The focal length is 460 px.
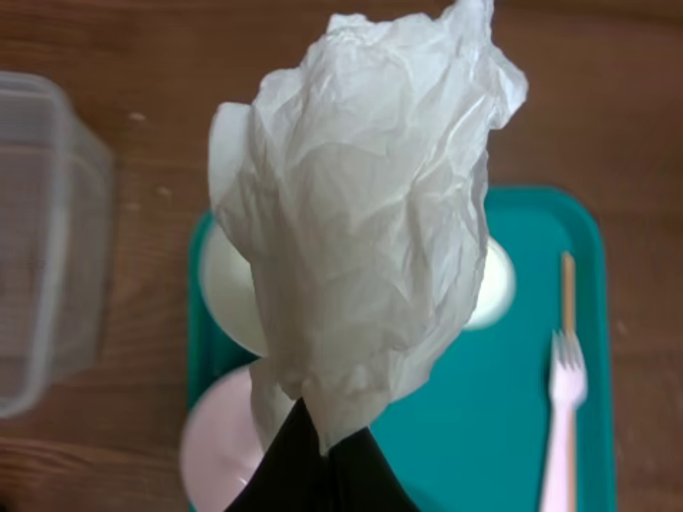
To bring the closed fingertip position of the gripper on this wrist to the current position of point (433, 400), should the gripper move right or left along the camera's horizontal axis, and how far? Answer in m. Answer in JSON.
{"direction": "right", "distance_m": 0.073}

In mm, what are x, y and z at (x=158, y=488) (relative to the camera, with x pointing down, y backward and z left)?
(170, -329, 133)

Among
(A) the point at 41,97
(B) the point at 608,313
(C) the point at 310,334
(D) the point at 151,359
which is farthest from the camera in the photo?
(B) the point at 608,313

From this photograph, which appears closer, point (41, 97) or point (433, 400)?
point (41, 97)

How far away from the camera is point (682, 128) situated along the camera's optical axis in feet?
1.247

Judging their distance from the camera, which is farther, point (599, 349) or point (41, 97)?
point (599, 349)

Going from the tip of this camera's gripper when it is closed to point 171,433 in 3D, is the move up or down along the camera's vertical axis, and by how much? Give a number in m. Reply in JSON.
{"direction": "down", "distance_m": 0.096}

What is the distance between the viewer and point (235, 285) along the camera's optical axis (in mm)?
293

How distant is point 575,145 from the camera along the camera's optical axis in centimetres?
37.2

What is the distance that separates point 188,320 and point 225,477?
0.111m

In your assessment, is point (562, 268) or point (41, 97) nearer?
point (41, 97)

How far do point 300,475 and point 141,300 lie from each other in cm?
30.9

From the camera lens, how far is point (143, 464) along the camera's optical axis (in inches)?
12.98

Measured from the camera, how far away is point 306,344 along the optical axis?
82 mm

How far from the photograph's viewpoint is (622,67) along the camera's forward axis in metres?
0.379

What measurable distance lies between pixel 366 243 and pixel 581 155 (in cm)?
35.1

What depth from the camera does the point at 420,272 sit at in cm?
8.6

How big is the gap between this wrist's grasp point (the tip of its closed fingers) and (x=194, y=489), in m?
0.240

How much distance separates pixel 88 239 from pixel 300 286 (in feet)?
1.009

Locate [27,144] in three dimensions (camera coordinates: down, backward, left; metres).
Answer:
(-0.084, -0.336, 0.236)

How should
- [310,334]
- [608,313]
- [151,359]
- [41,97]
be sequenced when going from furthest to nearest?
1. [608,313]
2. [151,359]
3. [41,97]
4. [310,334]

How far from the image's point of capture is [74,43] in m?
0.345

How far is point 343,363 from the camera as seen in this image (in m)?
0.082

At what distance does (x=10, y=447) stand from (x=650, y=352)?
0.487m

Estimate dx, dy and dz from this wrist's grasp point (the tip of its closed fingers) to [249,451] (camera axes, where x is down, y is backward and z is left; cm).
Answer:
(9.9, -21.6, 5.8)

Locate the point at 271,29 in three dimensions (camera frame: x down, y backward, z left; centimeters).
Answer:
(-17.7, -35.9, 5.5)

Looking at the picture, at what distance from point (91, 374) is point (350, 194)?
1.061 feet
